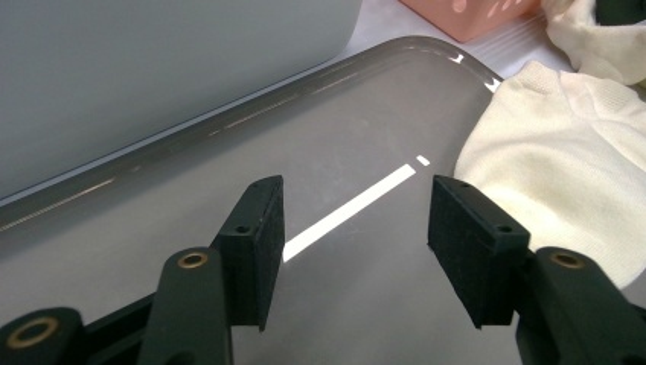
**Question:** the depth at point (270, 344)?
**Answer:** Approximately 10.7 centimeters

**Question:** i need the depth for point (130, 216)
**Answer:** Approximately 12.4 centimeters

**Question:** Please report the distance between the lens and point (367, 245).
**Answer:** Approximately 12.8 centimeters

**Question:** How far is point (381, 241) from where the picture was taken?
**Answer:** Approximately 13.0 centimeters

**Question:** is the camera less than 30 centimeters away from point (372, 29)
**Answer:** Yes

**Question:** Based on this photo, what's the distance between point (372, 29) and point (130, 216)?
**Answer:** Approximately 17.1 centimeters

